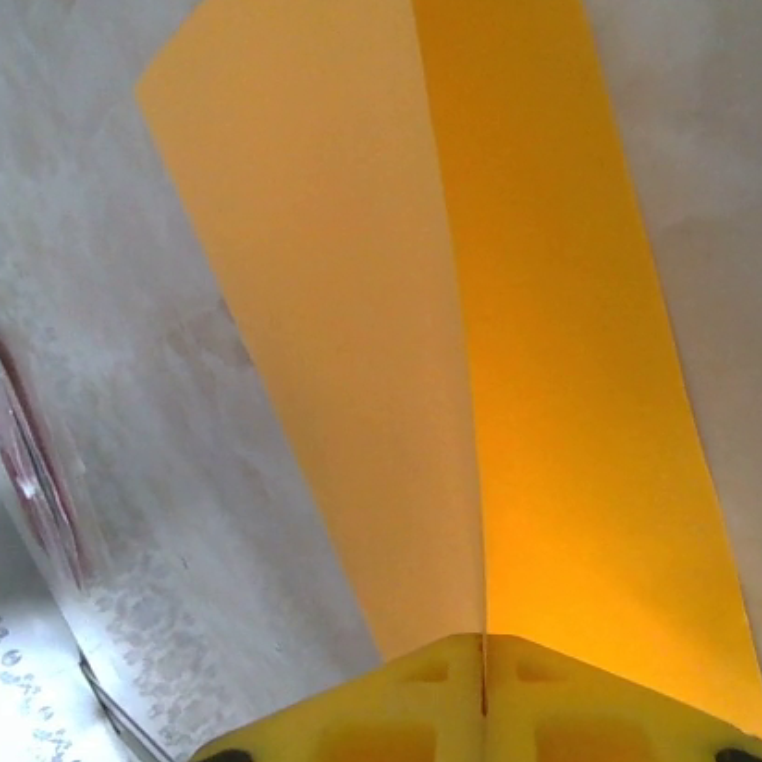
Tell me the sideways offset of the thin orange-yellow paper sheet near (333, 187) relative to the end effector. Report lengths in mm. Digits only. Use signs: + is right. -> -22
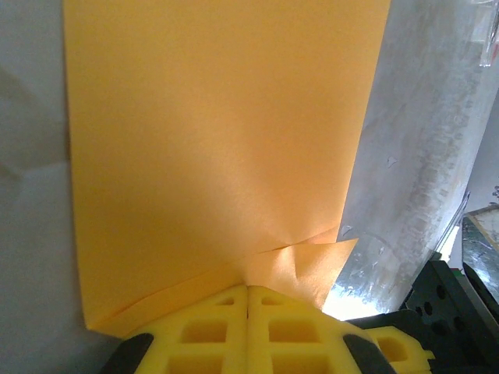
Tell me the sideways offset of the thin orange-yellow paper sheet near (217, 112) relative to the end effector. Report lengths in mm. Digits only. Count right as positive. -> -7
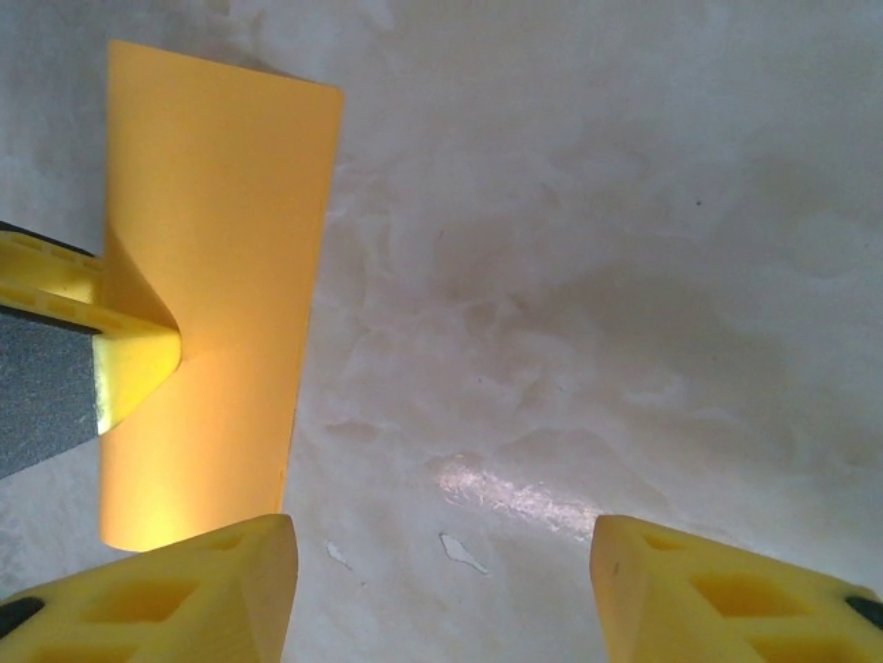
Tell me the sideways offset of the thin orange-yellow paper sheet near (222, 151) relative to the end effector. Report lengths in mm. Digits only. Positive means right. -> -72
